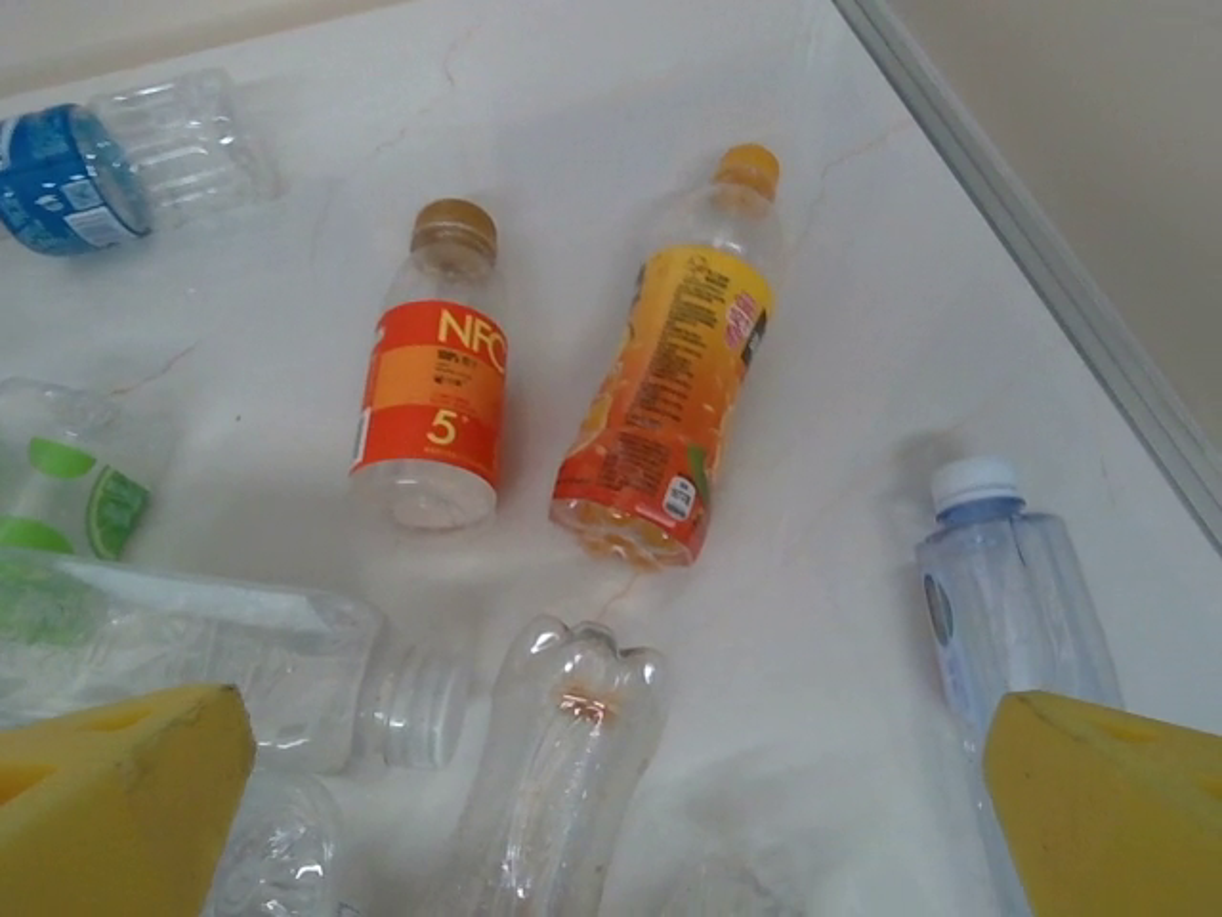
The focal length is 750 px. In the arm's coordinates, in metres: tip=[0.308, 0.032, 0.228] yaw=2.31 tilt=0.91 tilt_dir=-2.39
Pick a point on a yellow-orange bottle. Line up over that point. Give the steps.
Yellow-orange bottle: pixel (638, 472)
Going straight down, the gripper lands at: (618, 781)
Gap right in the picture: about 0.007 m
Gap up in the picture: about 0.104 m
Picture right, in the arm's axes = (cos(yaw), sin(yaw)) = (cos(2.31), sin(2.31)) = (-0.674, 0.739)
Picture up, in the arm's axes = (-sin(yaw), cos(yaw)) = (-0.739, -0.674)
Move = gap right * picture right + gap up * picture up = 0.007 * (-0.674, 0.739) + 0.104 * (-0.739, -0.674) = (-0.082, -0.065) m
Target = tip + move = (0.308, 0.032) + (-0.082, -0.065) = (0.226, -0.033) m
Length of the move = sqrt((-0.082)^2 + (-0.065)^2) = 0.105 m
Lined up before moving (within 0.02 m)? 0.105 >= 0.02, so no
